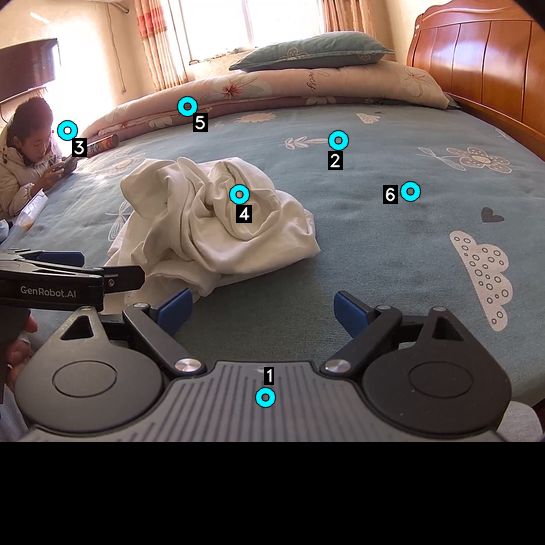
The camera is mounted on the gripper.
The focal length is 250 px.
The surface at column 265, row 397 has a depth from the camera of 47 millimetres.
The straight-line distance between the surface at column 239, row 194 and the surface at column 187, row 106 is 997 millimetres.
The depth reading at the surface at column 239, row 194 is 234 millimetres.
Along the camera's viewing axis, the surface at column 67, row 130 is 1491 millimetres out.
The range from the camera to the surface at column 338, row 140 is 515 millimetres.
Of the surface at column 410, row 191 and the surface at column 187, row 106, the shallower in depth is the surface at column 410, row 191.
